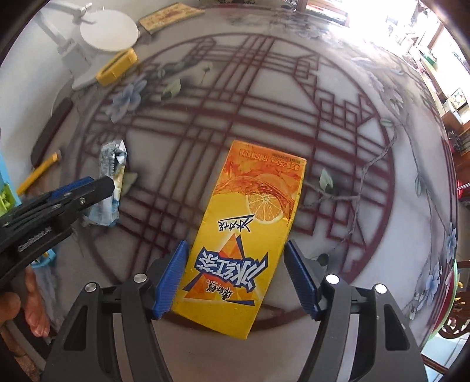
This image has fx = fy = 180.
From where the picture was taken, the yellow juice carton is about 102 mm away.
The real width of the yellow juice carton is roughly 49 mm.
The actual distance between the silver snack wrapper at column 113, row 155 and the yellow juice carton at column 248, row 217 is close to 148 mm.
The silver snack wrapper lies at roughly 148 mm from the camera.
